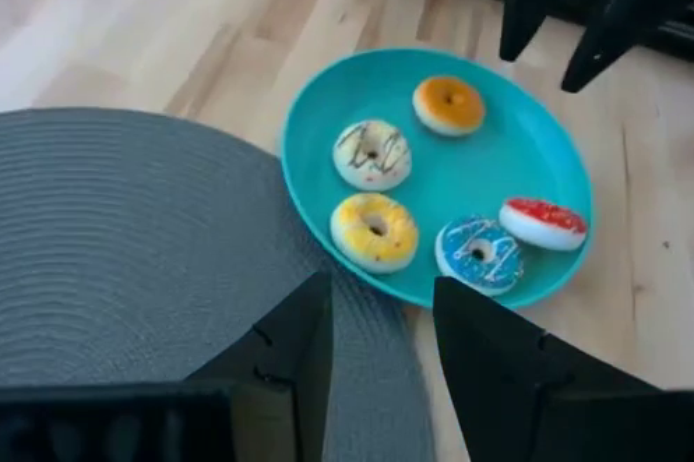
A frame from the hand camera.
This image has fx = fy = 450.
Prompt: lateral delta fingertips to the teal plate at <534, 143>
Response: 5 inches right.

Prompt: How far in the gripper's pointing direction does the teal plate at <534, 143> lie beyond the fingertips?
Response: About 9 inches.

